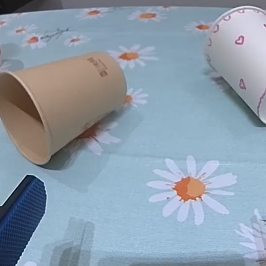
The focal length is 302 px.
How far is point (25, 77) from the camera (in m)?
0.177
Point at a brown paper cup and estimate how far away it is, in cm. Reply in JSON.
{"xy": [61, 106], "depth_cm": 18.6}
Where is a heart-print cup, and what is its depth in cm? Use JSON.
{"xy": [262, 72], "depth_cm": 21.3}
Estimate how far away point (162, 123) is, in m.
0.244
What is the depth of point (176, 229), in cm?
15.9
